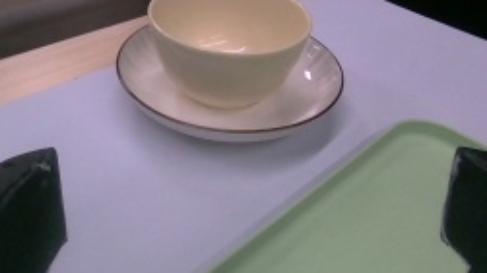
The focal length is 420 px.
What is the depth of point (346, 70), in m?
0.398
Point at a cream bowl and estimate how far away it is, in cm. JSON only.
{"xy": [231, 26], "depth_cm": 36.3}
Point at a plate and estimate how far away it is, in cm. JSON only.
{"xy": [323, 86], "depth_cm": 34.0}
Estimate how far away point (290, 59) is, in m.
0.288
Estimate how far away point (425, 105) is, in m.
0.365
